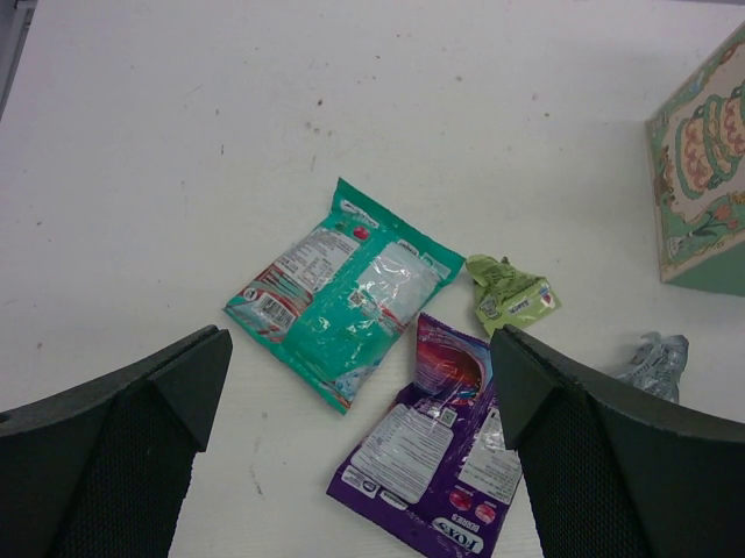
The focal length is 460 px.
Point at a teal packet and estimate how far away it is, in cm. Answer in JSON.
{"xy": [334, 301], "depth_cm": 37.5}
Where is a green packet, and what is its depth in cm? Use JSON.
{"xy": [513, 297], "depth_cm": 42.4}
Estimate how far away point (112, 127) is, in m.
0.447
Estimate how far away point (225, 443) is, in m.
0.355
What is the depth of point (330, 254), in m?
0.390
